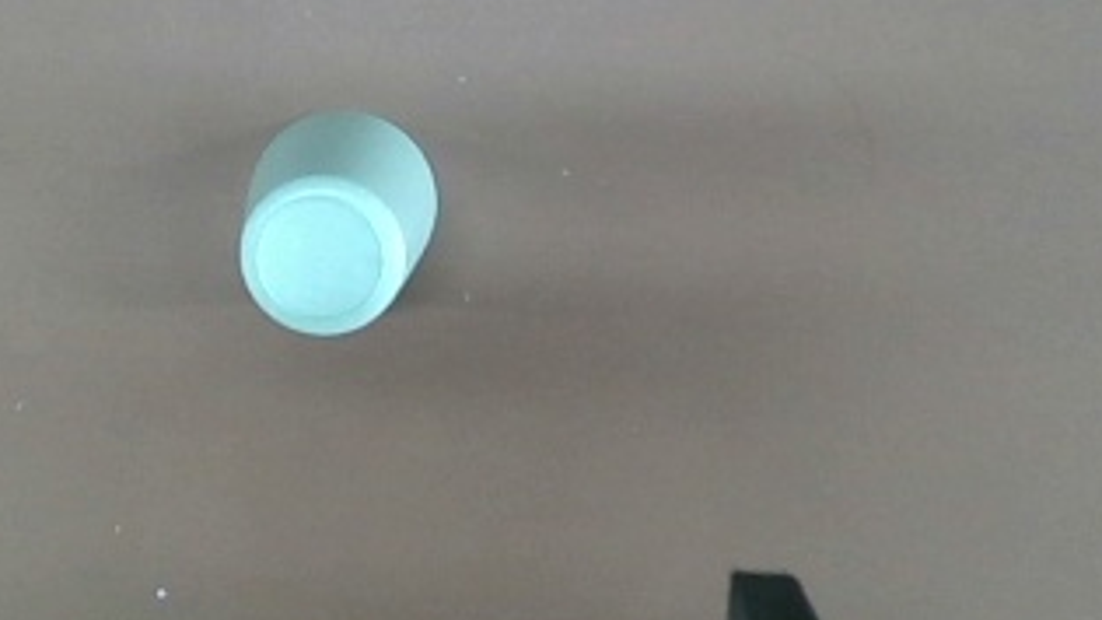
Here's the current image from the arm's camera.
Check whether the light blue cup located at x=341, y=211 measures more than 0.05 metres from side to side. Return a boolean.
true

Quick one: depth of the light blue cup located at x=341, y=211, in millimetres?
Approximately 456 millimetres.

